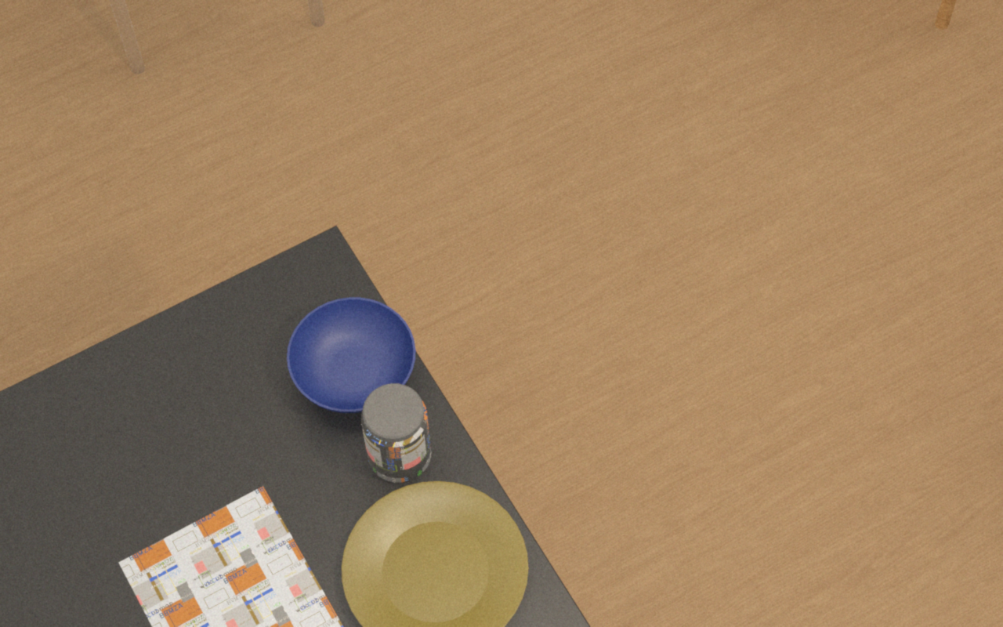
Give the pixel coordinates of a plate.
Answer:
(435,559)

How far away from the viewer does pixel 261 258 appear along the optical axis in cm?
364.1

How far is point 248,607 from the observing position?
7.965 ft

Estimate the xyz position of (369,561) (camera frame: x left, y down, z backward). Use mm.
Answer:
(170, 320, -2445)

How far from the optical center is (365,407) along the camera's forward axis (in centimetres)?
240.8

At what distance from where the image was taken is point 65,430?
2.551 meters

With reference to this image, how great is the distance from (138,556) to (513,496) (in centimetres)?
105.6

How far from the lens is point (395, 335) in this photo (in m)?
2.587

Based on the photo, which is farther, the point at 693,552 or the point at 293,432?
the point at 693,552

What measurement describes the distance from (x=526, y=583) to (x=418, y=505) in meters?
0.179

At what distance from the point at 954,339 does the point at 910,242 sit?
0.721ft

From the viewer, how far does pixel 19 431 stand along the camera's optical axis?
2.552 metres

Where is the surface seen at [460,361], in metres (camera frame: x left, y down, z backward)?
(0.077, 0.090, -3.528)

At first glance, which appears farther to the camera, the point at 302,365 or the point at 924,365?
the point at 924,365

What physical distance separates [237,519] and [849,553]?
1.292m

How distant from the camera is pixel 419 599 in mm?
2426

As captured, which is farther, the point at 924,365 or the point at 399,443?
the point at 924,365

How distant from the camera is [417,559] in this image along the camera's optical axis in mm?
2452
